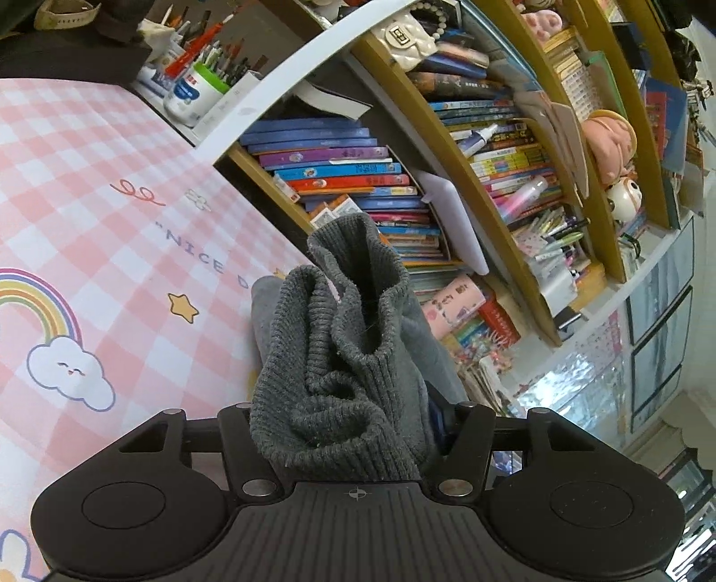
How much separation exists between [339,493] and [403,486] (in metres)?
0.013

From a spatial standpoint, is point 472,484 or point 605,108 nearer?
point 472,484

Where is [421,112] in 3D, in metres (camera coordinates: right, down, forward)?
(0.108, -0.339, 0.500)

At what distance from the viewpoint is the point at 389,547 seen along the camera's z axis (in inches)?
1.78

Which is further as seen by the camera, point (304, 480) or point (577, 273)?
point (577, 273)

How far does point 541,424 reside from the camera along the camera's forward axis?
0.258ft

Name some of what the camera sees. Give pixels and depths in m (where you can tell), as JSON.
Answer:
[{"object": "bookshelf", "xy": [358, 170], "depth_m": 0.588}, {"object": "ribbed knit hem", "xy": [347, 355]}, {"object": "pen cup", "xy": [193, 94], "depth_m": 0.426}, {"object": "pink checked table mat", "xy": [112, 233], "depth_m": 0.178}]

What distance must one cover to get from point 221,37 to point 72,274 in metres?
0.681

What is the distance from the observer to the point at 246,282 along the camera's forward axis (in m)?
0.312

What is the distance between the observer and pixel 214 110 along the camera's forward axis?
1.524ft

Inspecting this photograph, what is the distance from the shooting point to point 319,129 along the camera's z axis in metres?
0.538

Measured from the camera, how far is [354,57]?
19.92 inches

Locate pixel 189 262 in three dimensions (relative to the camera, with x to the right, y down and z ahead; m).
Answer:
(-0.138, -0.038, 0.246)

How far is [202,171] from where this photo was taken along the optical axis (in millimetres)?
404

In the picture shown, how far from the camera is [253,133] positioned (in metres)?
0.514

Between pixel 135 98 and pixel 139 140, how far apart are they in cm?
15.6

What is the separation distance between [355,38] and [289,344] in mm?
542

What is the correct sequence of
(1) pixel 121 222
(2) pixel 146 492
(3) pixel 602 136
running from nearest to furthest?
(2) pixel 146 492 → (1) pixel 121 222 → (3) pixel 602 136
